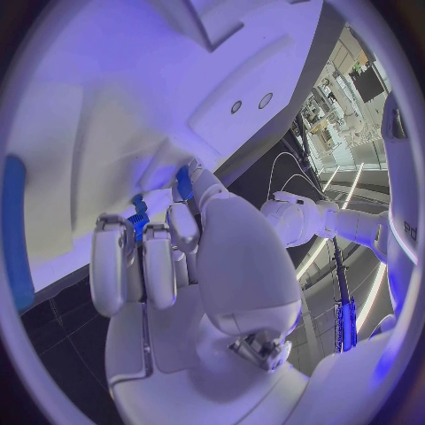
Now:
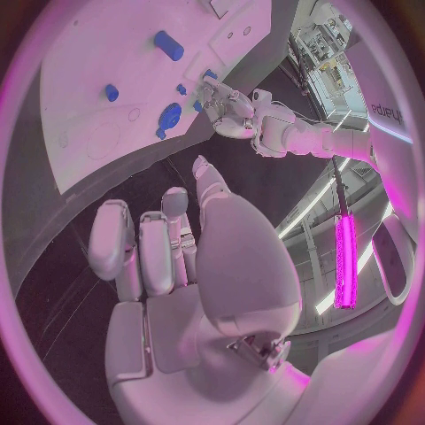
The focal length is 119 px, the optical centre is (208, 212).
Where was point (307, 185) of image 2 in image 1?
[301, 256]
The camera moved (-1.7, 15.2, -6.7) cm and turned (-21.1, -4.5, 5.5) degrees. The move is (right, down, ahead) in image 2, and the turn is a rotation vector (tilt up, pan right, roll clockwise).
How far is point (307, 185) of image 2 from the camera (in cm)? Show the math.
Same point in image 1: (301, 256)
Lens distortion: too large to triangulate
Depth ≈ 110.9 cm
